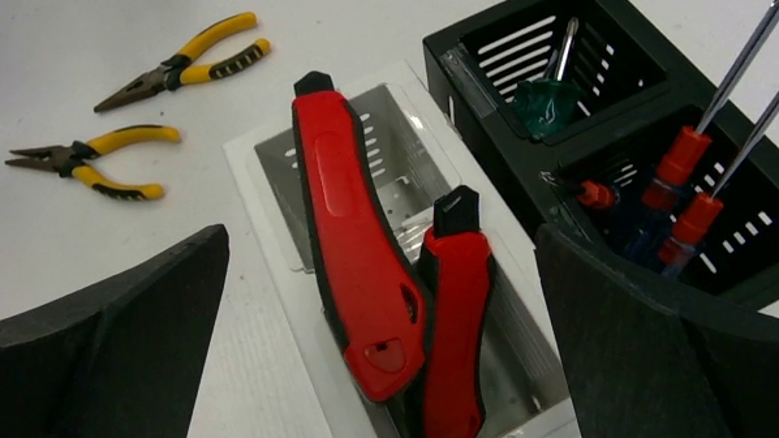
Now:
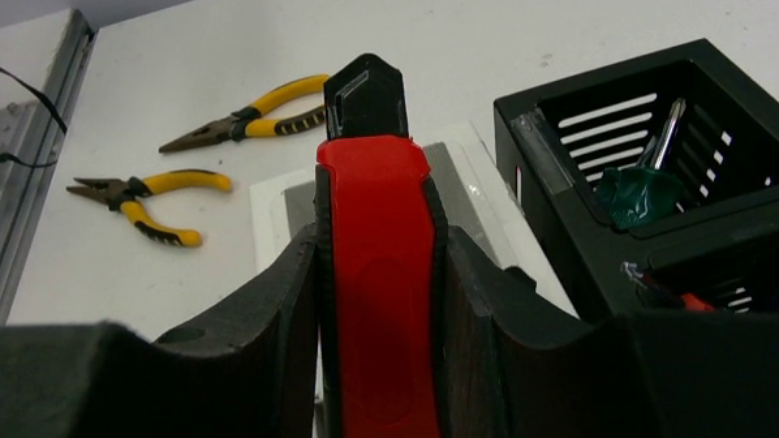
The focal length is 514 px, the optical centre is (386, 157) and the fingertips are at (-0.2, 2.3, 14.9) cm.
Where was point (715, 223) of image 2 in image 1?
[603, 126]
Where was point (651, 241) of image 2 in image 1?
[559, 147]
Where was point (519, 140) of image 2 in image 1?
[448, 73]
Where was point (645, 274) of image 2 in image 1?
[556, 176]
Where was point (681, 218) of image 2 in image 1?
[579, 125]
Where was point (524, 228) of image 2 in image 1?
[462, 150]
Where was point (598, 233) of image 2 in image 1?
[519, 146]
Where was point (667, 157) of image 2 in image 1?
[567, 66]
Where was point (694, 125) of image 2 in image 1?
[586, 39]
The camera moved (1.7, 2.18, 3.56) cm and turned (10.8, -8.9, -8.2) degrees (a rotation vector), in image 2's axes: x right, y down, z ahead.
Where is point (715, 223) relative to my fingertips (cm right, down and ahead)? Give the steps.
Match in image 1: (603, 126)
Lens distortion: small
Without the rotation = (603, 126) rotated by (-10.8, 8.9, 8.2) degrees = (703, 265)
Shift in y = 265 - 223 = 42 px
Pixels from centre = 265 - 157 = 108 px
Depth = (focal length * move down - pixels from centre * move ahead) / shift = (514 * 2.18 - 108 * 3.56) / 42 = (1120.52 - 384.48) / 42 = 736.04 / 42 = 17.5 cm
Right of the camera ~ 11.4 cm
Down from the camera ~ 2.3 cm
From the fingertips = (right, down, depth) - fingertips = (11.4, 2.3, 17.5) - (-0.2, 2.3, 14.9) = (11.6, 0.0, 2.6) cm
Would the fingertips close on that exact spot? no
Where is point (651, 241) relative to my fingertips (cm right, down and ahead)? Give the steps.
Match in image 1: (559, 147)
Lens distortion: small
Without the rotation = (559, 147) rotated by (-10.8, 8.9, 8.2) degrees = (650, 281)
Shift in y = 281 - 241 = 40 px
Pixels from centre = 281 - 157 = 124 px
Depth = (focal length * move down - pixels from centre * move ahead) / shift = (514 * 2.18 - 124 * 3.56) / 40 = (1120.52 - 441.44) / 40 = 679.08 / 40 = 17.0 cm
Right of the camera = (x - centre x) * depth / focal length = (651 - 386) * 17.0 / 514 = 8.8 cm
Down from the camera = (y - centre y) * depth / focal length = (241 - 157) * 17.0 / 514 = 2.8 cm
From the fingertips = (right, down, depth) - fingertips = (8.8, 2.8, 17.0) - (-0.2, 2.3, 14.9) = (9.0, 0.5, 2.1) cm
Would the fingertips close on that exact spot? no
